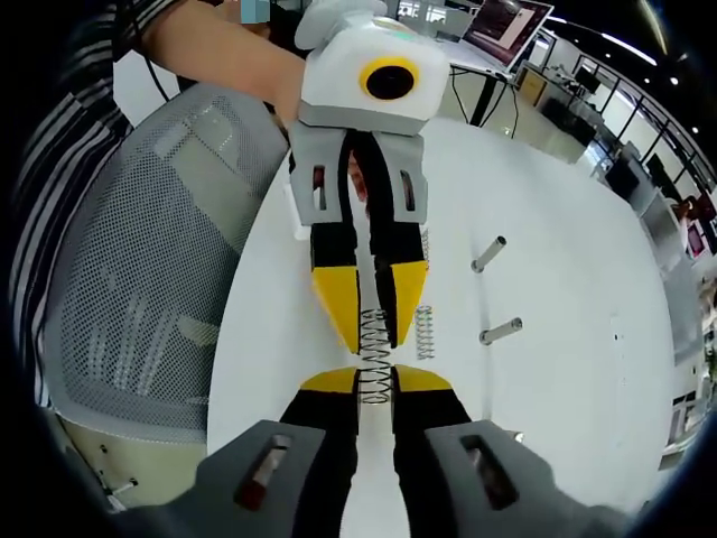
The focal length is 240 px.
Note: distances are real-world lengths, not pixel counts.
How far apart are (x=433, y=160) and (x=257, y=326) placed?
344mm

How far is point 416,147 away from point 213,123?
0.816 ft

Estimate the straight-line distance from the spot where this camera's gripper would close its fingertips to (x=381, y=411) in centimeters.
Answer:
8.6

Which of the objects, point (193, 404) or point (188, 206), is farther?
point (188, 206)

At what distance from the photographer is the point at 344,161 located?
4.89 inches

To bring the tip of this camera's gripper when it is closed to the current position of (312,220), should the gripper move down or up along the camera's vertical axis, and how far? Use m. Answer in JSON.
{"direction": "up", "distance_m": 0.084}

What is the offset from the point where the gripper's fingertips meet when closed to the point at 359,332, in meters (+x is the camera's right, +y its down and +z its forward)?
(-0.009, -0.027, -0.006)

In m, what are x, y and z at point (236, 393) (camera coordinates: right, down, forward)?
(-0.121, 0.120, 0.171)

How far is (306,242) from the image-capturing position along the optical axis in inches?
10.01

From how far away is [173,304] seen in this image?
0.17 m

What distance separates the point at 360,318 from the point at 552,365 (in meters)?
0.26

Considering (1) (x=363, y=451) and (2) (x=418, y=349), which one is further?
(2) (x=418, y=349)

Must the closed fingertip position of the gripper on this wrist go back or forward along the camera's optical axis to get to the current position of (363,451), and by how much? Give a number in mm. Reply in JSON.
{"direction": "forward", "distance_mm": 34}

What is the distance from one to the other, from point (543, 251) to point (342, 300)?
327 millimetres

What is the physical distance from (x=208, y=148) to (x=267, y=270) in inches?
6.55

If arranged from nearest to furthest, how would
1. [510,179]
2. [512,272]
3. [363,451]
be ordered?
[363,451] → [512,272] → [510,179]

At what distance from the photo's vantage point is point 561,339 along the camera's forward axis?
0.723 ft

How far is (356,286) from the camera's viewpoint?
0.12 meters

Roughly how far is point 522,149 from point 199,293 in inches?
26.52

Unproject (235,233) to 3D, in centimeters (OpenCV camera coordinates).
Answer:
(-16.4, -3.8, 26.0)

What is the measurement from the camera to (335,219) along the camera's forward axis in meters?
0.12

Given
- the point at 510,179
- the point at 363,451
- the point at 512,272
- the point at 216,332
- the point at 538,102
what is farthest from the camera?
the point at 538,102

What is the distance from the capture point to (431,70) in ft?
0.26

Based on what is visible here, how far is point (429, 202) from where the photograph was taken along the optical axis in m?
0.30

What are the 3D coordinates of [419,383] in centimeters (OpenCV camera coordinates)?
(2.1, 4.8, 8.6)

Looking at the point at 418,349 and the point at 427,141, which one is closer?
the point at 418,349

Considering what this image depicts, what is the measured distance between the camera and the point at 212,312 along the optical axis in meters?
0.22
